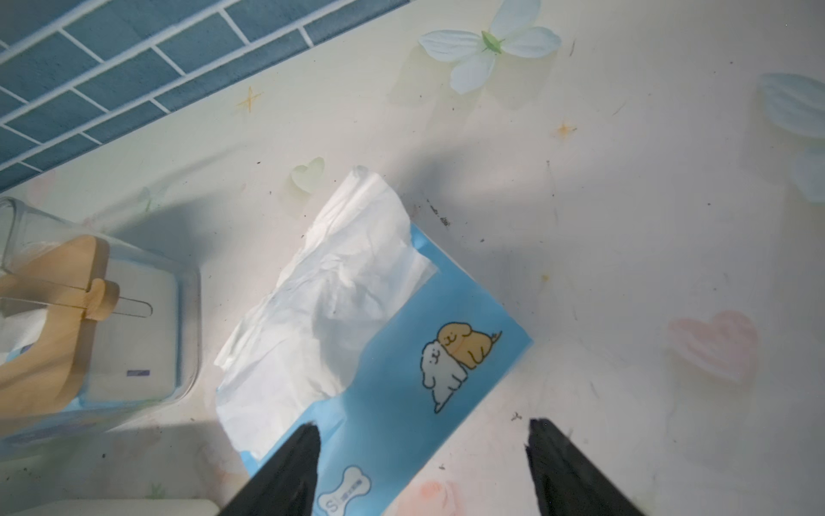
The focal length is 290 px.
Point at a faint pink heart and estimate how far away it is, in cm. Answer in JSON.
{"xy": [711, 346], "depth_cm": 14.9}
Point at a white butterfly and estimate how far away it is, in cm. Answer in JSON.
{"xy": [488, 42], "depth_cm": 25.4}
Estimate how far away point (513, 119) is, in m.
0.224
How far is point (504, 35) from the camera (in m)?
0.251
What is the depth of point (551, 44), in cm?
23.5
